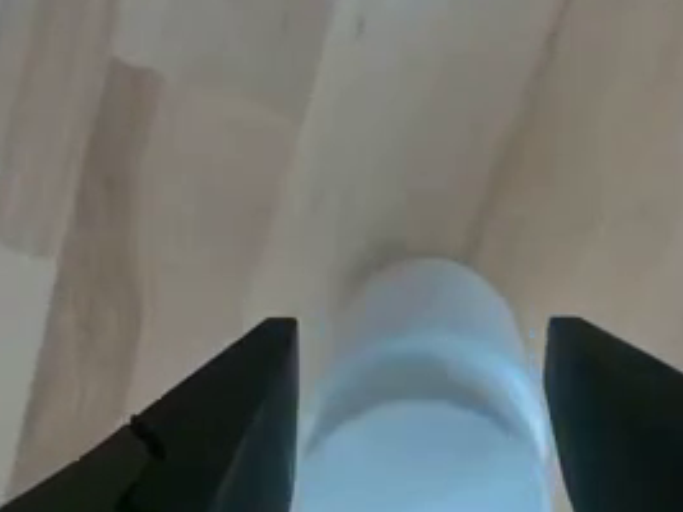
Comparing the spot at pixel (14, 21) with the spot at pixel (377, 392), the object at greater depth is the spot at pixel (14, 21).
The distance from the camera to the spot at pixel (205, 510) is 0.06 m.
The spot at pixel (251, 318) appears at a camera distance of 0.19 m.
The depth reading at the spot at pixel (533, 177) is 0.17 m.
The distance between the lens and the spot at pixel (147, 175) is 0.18 m.
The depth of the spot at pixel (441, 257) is 0.18 m.
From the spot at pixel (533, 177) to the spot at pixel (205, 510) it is 0.12 m.
